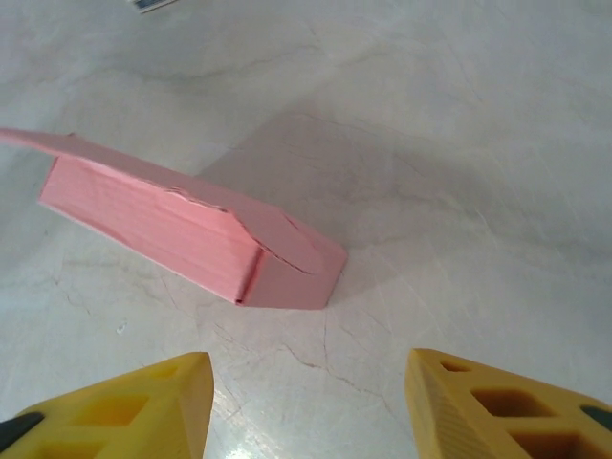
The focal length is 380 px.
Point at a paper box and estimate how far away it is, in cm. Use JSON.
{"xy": [191, 234], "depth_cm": 16.6}
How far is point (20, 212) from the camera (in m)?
0.37
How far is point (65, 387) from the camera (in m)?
0.30
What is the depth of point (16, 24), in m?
0.47
